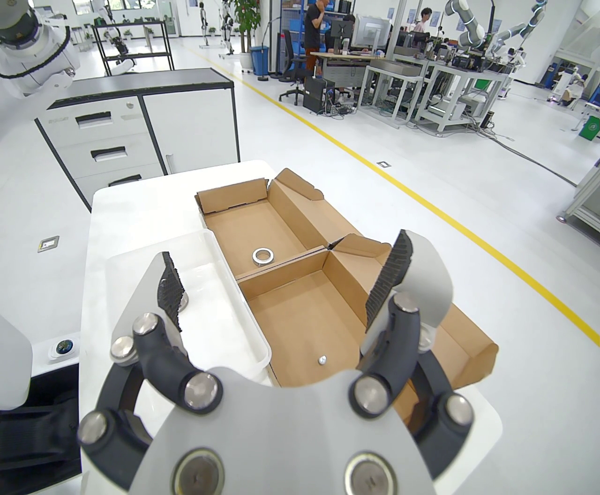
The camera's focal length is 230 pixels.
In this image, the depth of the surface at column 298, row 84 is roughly 395.8 centimetres.
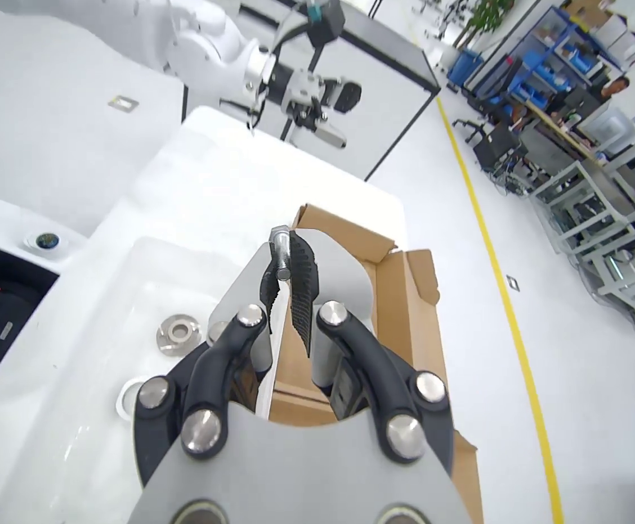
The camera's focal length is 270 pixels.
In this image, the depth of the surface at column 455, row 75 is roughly 479.1 centimetres.
